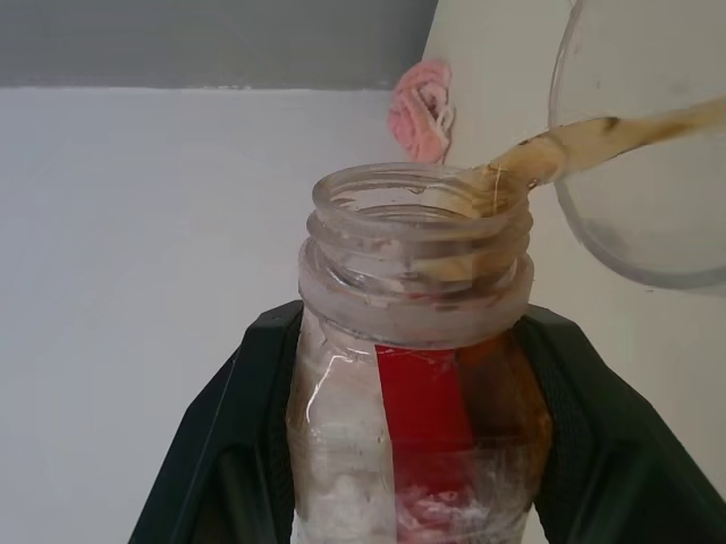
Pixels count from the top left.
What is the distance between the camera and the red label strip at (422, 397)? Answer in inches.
2.6in.

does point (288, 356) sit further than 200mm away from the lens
No.

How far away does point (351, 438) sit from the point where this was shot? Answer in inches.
2.5in.

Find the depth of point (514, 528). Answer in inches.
2.7in.

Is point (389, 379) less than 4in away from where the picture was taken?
Yes.

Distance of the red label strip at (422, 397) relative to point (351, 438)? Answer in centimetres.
1.2cm.

